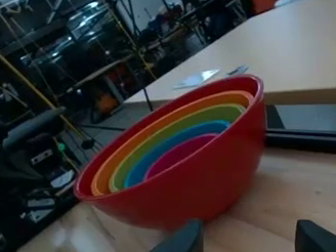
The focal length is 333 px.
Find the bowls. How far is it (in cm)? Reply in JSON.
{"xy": [185, 166], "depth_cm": 30.5}
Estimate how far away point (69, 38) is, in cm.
407.1
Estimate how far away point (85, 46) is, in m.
4.166
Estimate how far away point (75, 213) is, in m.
0.663
